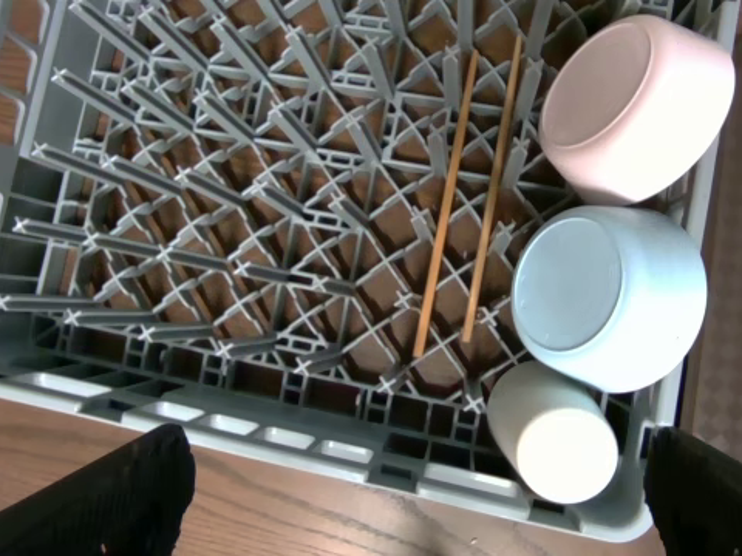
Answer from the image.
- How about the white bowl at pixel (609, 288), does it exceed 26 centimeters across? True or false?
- False.
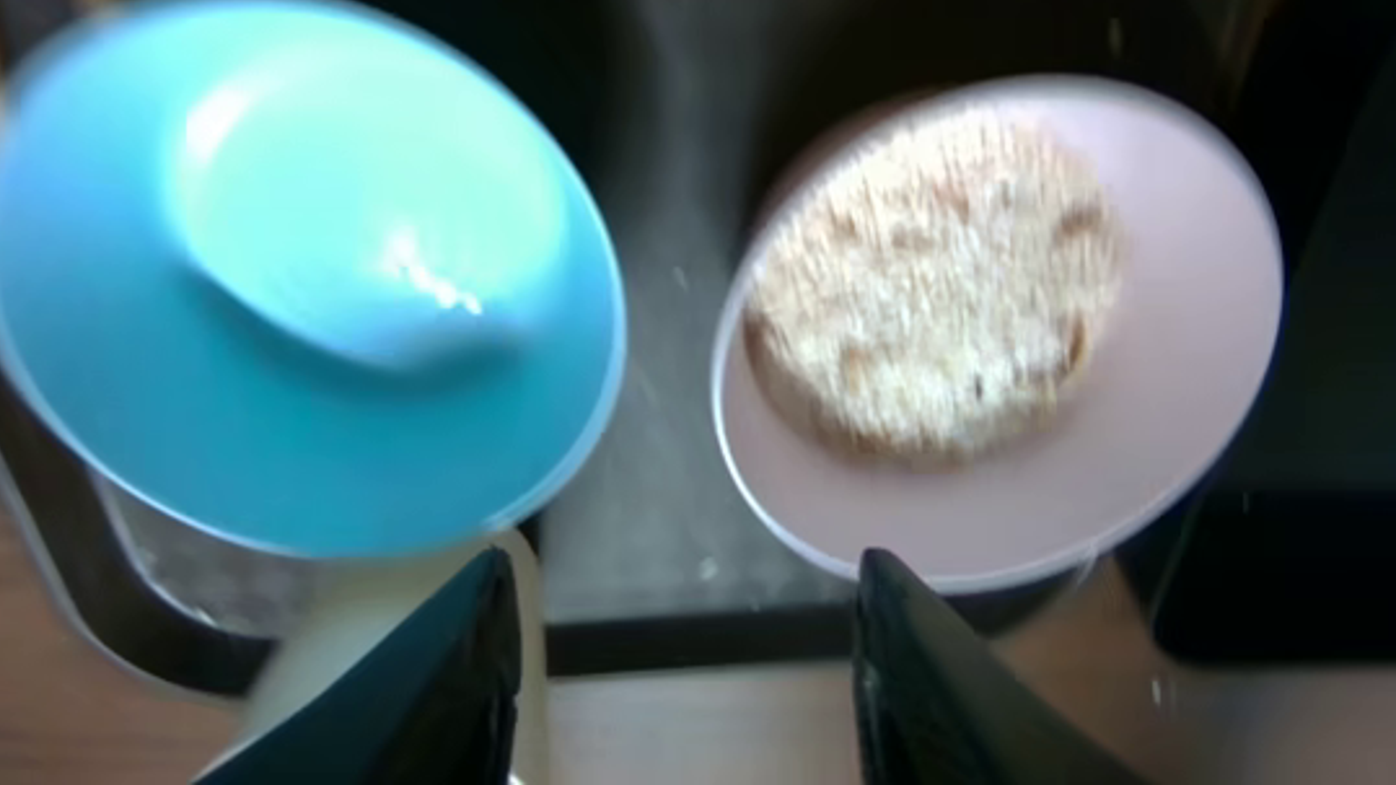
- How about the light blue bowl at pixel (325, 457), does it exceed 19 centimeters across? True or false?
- False.
